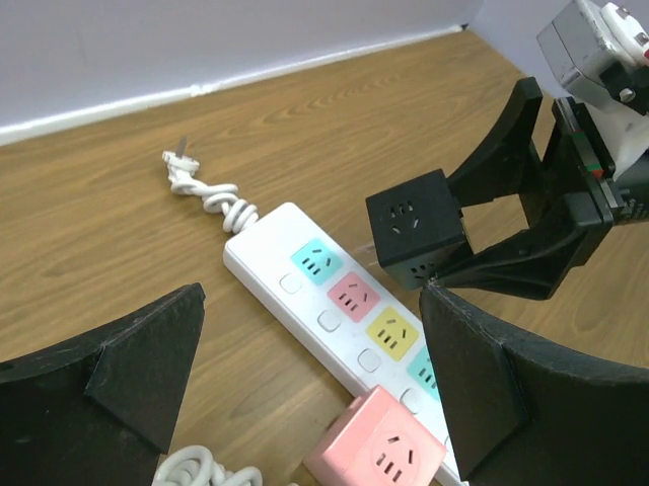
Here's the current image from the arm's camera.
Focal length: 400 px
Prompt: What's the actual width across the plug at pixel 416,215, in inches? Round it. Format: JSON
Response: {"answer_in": 2}

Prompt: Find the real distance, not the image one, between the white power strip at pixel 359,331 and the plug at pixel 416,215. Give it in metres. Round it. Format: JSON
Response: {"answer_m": 0.10}

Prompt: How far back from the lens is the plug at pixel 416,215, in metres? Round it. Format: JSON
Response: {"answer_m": 0.26}

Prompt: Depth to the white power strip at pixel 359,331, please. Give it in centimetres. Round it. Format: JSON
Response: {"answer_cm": 30}

